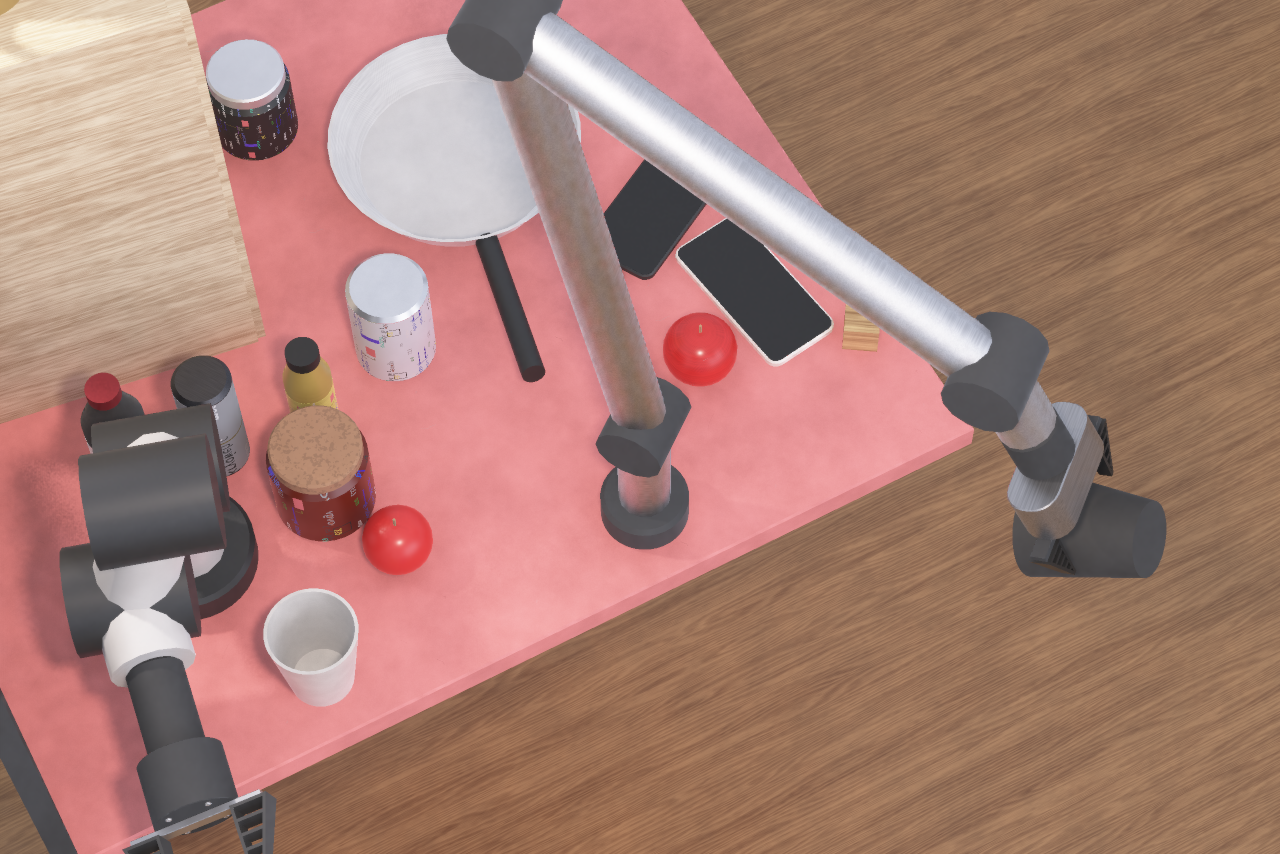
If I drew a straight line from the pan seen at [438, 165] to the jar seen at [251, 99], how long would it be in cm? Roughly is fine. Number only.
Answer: 19
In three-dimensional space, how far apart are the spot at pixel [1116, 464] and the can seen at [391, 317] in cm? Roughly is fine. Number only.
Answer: 139
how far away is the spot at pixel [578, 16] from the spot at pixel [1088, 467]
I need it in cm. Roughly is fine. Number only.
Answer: 88
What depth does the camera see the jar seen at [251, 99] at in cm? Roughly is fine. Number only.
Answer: 270
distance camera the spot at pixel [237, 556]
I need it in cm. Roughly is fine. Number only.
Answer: 253
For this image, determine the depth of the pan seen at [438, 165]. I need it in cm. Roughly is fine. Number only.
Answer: 277
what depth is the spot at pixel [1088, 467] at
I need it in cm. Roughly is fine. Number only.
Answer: 221
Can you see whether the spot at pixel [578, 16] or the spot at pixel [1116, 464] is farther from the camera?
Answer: spot at pixel [1116, 464]
